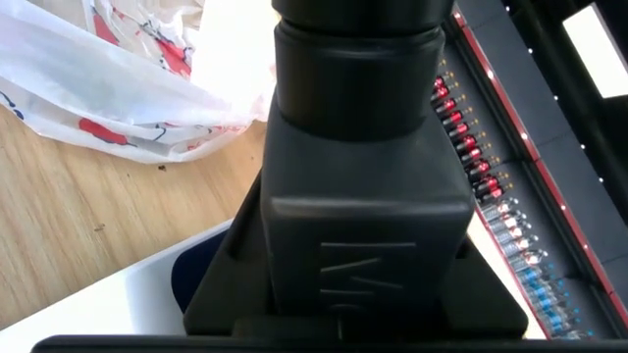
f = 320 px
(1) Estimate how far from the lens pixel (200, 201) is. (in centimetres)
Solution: 23.0 cm.
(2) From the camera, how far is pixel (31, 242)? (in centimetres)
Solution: 12.5 cm.
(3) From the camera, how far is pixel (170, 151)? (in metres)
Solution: 0.196 m.
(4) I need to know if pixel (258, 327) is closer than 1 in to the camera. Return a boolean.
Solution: False
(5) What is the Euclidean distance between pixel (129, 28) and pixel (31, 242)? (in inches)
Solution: 7.9 in.
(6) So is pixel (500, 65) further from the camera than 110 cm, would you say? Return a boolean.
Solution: True
